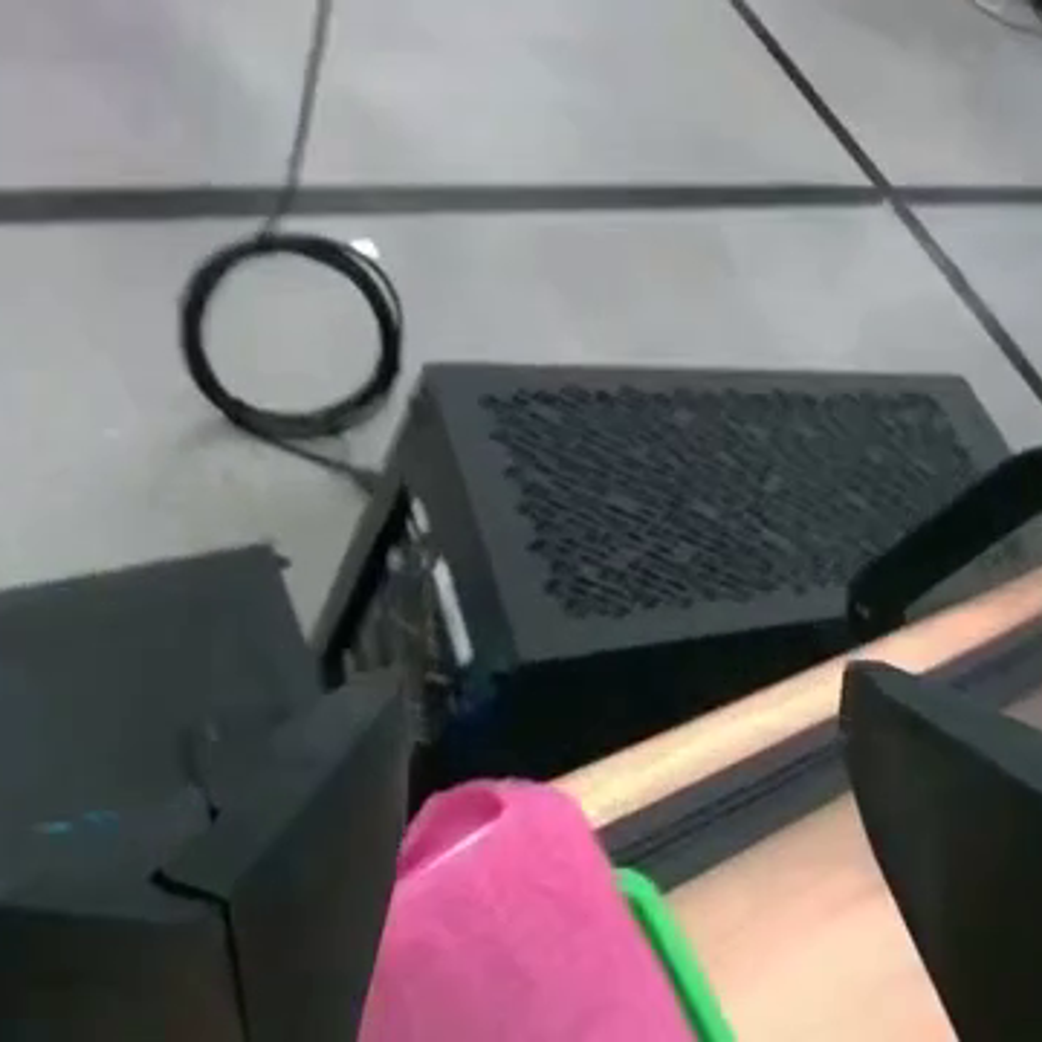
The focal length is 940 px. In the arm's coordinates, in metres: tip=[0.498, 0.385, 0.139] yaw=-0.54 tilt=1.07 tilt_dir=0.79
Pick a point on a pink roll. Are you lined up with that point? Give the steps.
Pink roll: at (513, 904)
Where the gripper would land if lowered vertically: (429, 885)
Gap right in the picture ~ 0.014 m
Gap up in the picture ~ -0.002 m
Picture right, in the arm's axes = (cos(yaw), sin(yaw)) = (cos(-0.54), sin(-0.54)) = (0.858, -0.514)
Picture up, in the arm's axes = (-sin(yaw), cos(yaw)) = (0.514, 0.858)
Move = gap right * picture right + gap up * picture up = 0.014 * (0.858, -0.514) + (-0.002) * (0.514, 0.858) = (0.011, -0.009) m
Target = tip + move = (0.498, 0.385) + (0.011, -0.009) = (0.509, 0.376) m
Distance to move = sqrt(0.011**2 + (-0.009)**2) = 0.014 m
Lined up (within 0.02 m)? 0.014 < 0.02, so yes
